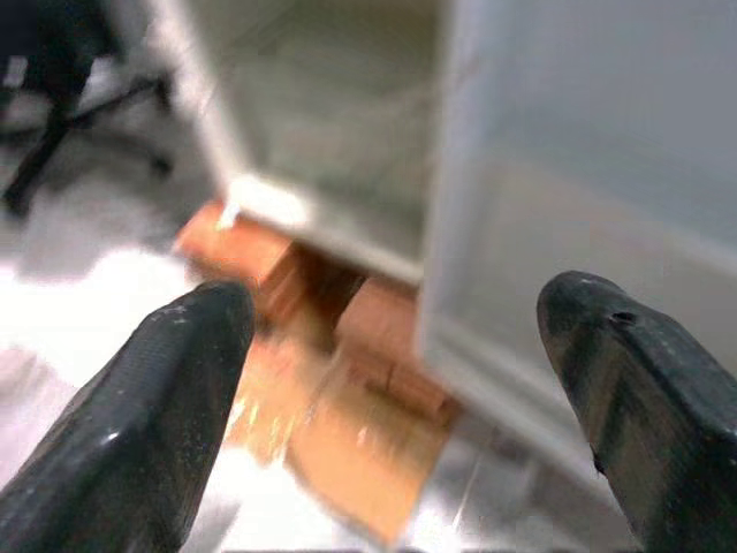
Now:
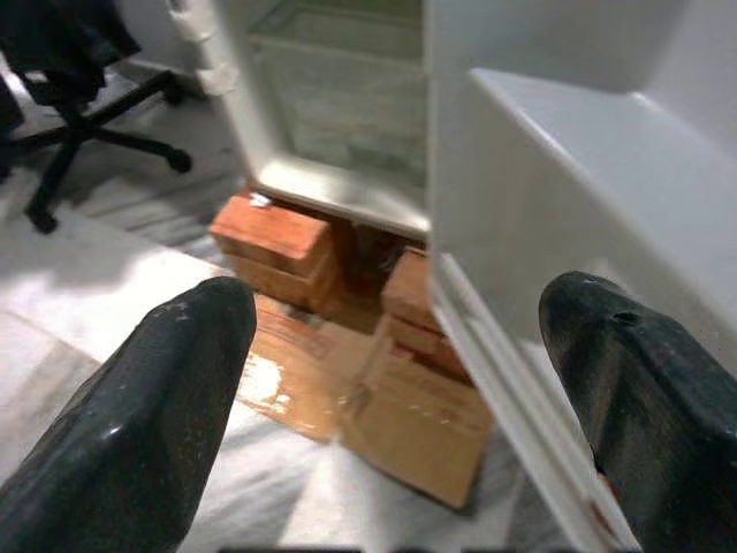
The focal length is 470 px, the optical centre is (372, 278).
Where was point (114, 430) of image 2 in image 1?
on the gripper
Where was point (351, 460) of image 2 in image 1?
[293, 481]
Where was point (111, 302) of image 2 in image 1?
[74, 299]
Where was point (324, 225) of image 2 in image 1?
[289, 245]
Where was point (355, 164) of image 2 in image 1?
[325, 189]
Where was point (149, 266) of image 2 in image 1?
[117, 266]
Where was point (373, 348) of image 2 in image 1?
[328, 373]
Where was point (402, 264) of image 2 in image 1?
[363, 291]
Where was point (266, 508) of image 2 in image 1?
[204, 523]
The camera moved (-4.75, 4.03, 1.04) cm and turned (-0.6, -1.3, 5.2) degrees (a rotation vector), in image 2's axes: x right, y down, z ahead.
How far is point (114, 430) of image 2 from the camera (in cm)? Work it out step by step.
Match in image 1: it moves with the camera, so can't triangulate
Depth ≈ 5.6 cm
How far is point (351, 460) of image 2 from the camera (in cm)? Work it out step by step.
Match in image 1: (293, 481)
Lens distortion: small
Without the rotation = (293, 481) rotated by (0.6, 1.3, -5.2) degrees = (323, 480)
Shift in x = 323 - 351 = -28 px
Pixels from centre = 323 - 372 = -49 px
Depth = (focal length · move right - pixels from centre · move ahead) / shift = (470 · (-4.75) - (-49) · 1.04) / (-28) = (-2232.5 - (-50.96)) / (-28) = -2181.54 / (-28) = 77.9 cm
